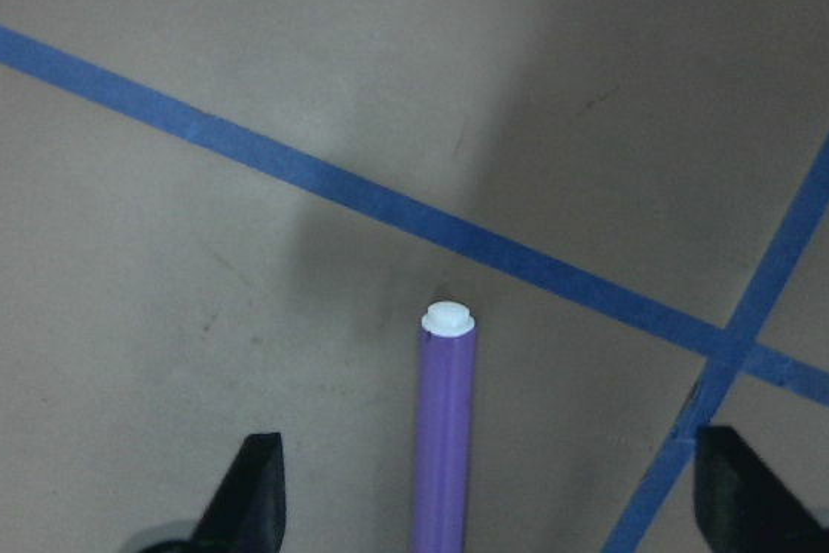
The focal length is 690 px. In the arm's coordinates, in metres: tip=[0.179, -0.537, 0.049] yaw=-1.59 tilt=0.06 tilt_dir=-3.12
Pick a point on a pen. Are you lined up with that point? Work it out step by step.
Pen: at (443, 436)
Where the gripper would land: (475, 371)
Gap right in the image: about -0.010 m
Gap up in the image: about -0.020 m
Image right, in the arm's axes = (cos(yaw), sin(yaw)) = (cos(-1.59), sin(-1.59)) = (-0.019, -1.000)
Image up, in the arm's axes = (-sin(yaw), cos(yaw)) = (1.000, -0.019)
Move = gap right * image right + gap up * image up = -0.010 * (-0.019, -1.000) + (-0.020) * (1.000, -0.019) = (-0.020, 0.010) m
Target = tip + move = (0.179, -0.537) + (-0.020, 0.010) = (0.159, -0.527) m
Length of the move = sqrt((-0.020)^2 + 0.010^2) = 0.022 m
Lined up (within 0.02 m)? 0.022 >= 0.02, so no
